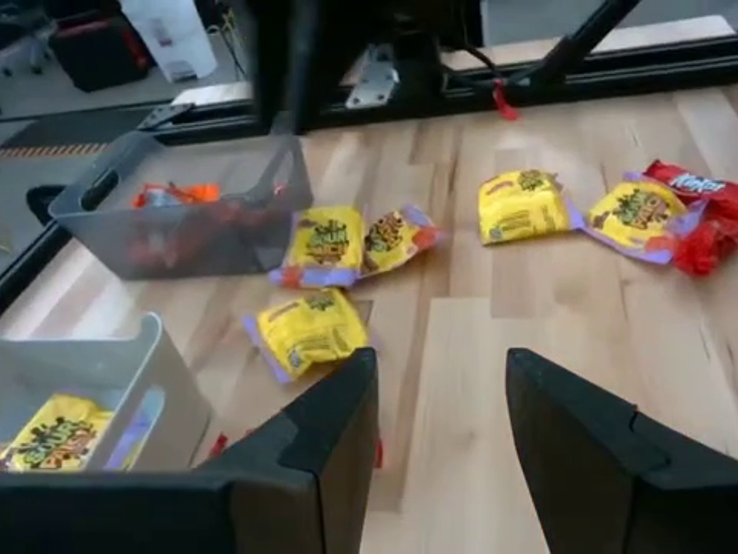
the point at x=332, y=297 distance from viewpoint: 378 mm
estimated depth of the point at x=477, y=470: 268 mm
the point at x=641, y=291 vs the point at x=51, y=146 farther: The point at x=51, y=146
